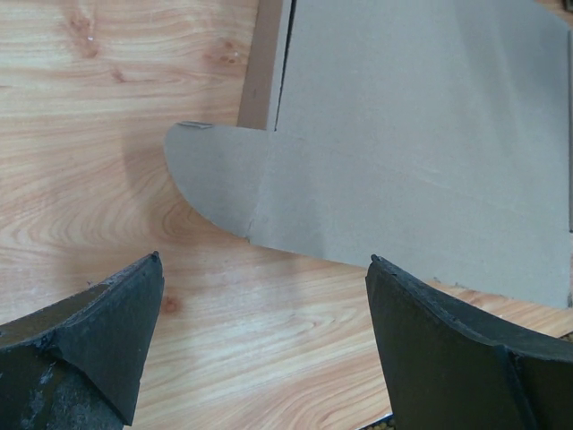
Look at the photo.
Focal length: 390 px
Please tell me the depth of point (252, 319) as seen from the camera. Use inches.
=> Close to 9.8 in.
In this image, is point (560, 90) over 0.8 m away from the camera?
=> nope
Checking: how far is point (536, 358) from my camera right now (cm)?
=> Somewhere near 6.0 cm.
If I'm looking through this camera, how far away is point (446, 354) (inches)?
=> 3.4 in, roughly.
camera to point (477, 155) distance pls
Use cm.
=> It's 26.6 cm away.
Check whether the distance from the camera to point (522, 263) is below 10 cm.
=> nope
